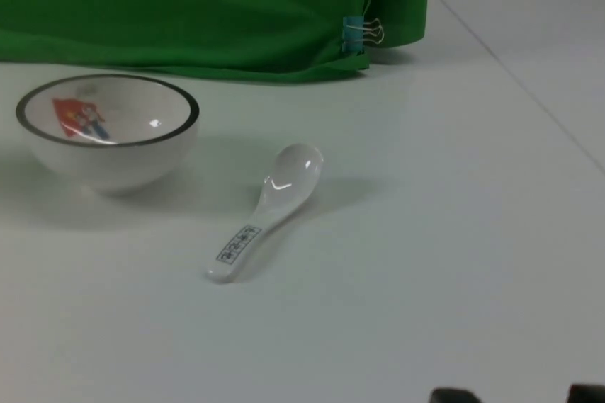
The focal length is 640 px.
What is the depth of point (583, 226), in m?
0.46
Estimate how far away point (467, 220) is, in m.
0.45
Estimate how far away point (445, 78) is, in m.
0.67
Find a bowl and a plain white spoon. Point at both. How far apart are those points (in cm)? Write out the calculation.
Bowl: at (109, 125), depth: about 45.1 cm
Plain white spoon: at (289, 185), depth: about 43.4 cm
Offset across the image: about 13.3 cm
Depth offset = 45.1 - 43.4 = 1.7 cm
Distance = sqrt(offset across the image^2 + depth offset^2) = sqrt(13.3^2 + 1.7^2) = 13.4 cm
